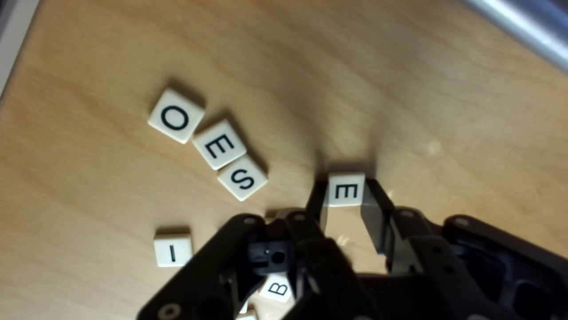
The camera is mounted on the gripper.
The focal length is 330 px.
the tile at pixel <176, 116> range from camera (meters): 0.140
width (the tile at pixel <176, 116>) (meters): 0.019
